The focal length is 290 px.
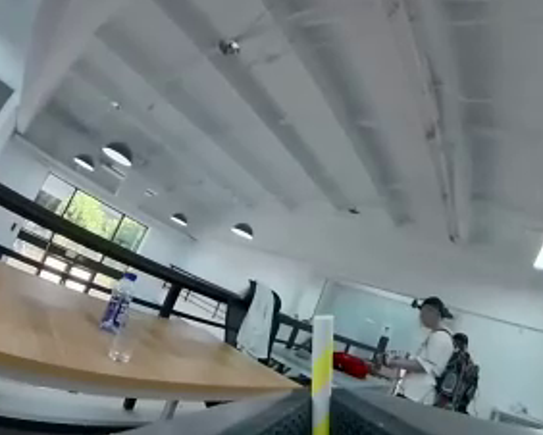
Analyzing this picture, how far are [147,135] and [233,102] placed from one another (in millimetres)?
2926

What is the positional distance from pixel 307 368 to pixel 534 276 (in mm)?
4836

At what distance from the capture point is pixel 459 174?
11.106 feet

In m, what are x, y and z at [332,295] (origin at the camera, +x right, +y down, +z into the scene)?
(1.317, 1.714, 6.125)

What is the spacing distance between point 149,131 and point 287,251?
13.977 feet

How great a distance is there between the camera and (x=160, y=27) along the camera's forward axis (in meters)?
3.855

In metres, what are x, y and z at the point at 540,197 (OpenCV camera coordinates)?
(3.561, -0.380, 2.952)

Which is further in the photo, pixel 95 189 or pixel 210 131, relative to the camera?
pixel 95 189

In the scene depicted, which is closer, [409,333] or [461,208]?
[461,208]

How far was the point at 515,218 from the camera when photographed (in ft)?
11.879

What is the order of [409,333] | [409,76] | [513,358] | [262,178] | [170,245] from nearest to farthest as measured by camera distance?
1. [409,76]
2. [513,358]
3. [409,333]
4. [262,178]
5. [170,245]

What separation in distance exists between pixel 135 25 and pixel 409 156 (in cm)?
454.6

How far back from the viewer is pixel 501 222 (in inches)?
153.85

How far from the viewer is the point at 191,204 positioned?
27.307 ft

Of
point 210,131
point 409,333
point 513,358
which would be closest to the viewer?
point 513,358

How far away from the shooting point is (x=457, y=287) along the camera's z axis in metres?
4.634

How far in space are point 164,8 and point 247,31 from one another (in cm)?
115.1

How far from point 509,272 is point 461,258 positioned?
95.9 centimetres

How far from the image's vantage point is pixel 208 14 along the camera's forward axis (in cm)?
345.6

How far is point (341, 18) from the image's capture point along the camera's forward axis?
104.92 inches

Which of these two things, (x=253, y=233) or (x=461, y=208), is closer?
(x=461, y=208)

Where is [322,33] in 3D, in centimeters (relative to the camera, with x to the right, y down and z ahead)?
(50.4, -204.4, 295.6)

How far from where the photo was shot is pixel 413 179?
4.482 meters
